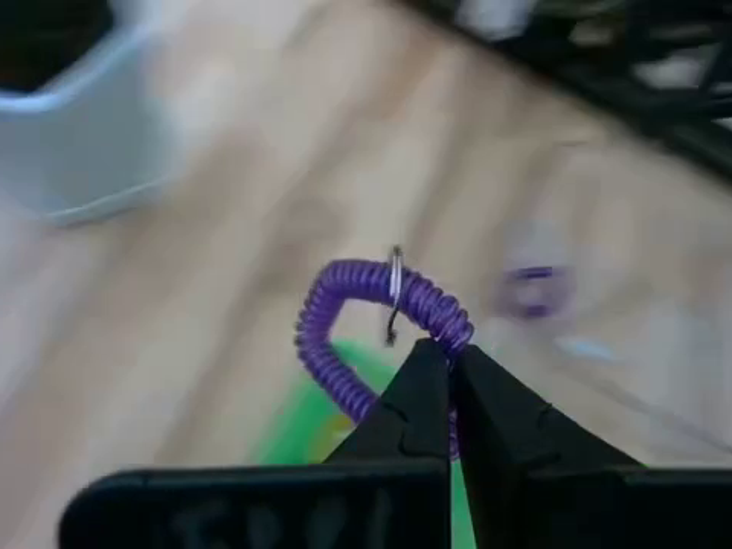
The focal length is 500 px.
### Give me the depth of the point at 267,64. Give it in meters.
0.446 meters.

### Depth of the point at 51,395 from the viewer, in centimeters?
32.6 centimeters.

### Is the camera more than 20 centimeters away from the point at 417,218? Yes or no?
Yes.

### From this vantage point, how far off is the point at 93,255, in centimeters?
36.1 centimeters.

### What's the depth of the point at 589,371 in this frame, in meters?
0.400 meters.

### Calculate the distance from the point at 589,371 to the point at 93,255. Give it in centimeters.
39.1 centimeters.

